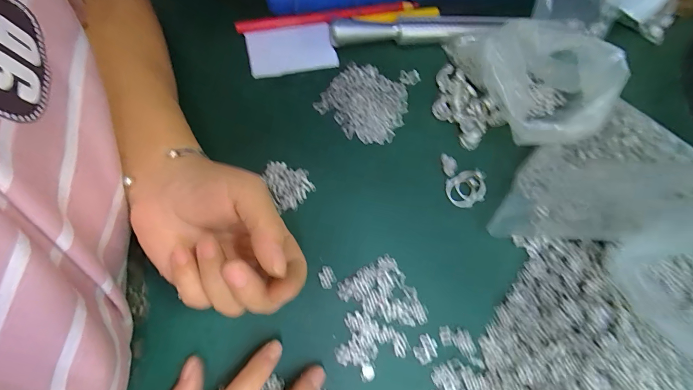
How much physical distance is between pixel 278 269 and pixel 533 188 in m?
0.219

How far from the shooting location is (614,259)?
25.7cm

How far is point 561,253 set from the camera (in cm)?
26.2

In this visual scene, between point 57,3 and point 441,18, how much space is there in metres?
0.269

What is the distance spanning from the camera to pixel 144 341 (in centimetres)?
23.9

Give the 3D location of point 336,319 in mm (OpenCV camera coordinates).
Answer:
(-8, 93, 250)

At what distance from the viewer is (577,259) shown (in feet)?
0.845

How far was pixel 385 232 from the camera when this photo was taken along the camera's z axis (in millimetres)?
290

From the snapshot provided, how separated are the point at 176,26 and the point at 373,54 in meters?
0.175

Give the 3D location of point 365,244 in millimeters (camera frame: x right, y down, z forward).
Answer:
(17, 44, 295)

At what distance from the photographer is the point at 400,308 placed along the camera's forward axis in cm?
25.3

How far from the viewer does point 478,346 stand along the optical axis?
0.821 ft

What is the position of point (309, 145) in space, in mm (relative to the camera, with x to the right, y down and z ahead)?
(-32, -42, 287)

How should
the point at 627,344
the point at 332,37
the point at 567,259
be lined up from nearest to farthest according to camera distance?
the point at 627,344, the point at 567,259, the point at 332,37

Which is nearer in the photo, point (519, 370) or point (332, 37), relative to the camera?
point (519, 370)

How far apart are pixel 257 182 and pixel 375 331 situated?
5.57 inches

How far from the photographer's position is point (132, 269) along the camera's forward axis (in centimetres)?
24.7

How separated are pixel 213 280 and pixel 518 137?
0.228 metres

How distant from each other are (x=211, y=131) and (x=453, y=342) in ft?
0.858

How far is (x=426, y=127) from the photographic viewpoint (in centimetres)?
29.3

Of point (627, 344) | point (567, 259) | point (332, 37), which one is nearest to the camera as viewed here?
point (627, 344)

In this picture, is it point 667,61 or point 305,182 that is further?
point 667,61

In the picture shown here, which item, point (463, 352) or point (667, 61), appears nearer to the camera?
point (463, 352)
